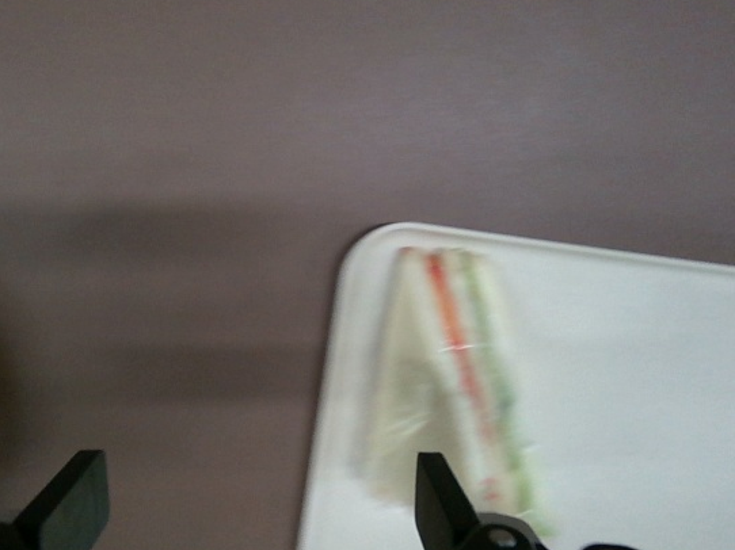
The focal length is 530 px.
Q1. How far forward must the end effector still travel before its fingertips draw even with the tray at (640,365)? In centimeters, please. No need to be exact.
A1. 15 cm

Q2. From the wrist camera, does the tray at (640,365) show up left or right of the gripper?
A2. right

